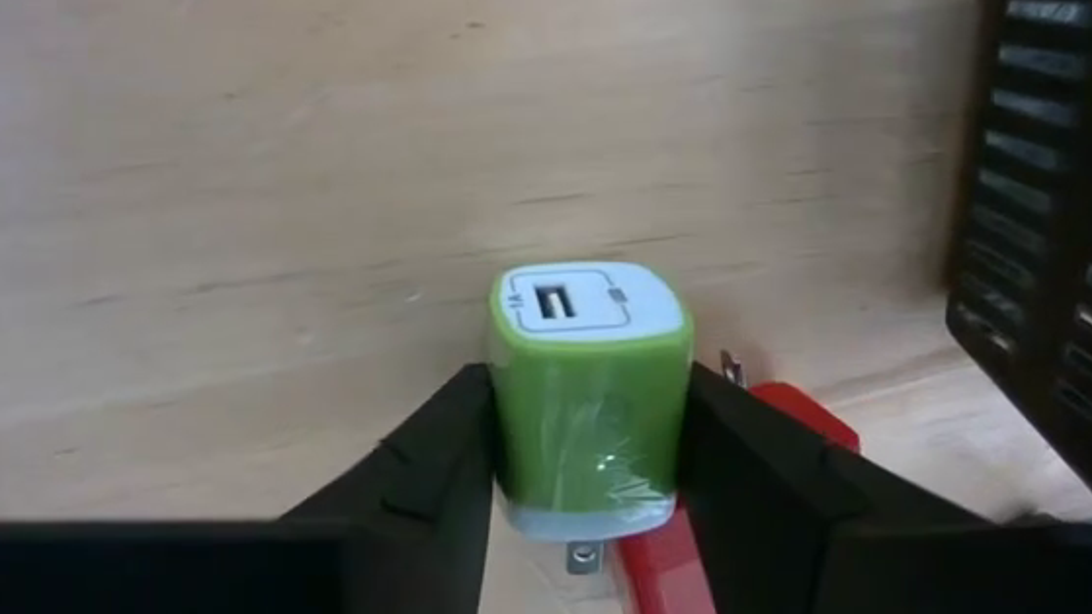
Longest visible extent of the green USB charger block (cm)? Tell me briefly. It's 4.1 cm long.
How wide is the green USB charger block, for grasping purposes (cm)? Tell me briefly. It measures about 2.6 cm.
In this picture, how far from the camera is the green USB charger block (cm)? Tell me briefly. Looks like 8.3 cm.
